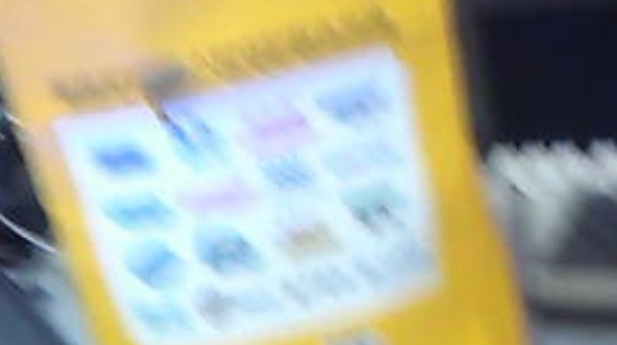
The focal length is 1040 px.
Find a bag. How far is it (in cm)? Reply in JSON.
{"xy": [211, 1], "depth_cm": 32.3}
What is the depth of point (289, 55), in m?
0.335
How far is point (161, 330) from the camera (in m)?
0.367
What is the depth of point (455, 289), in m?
0.377
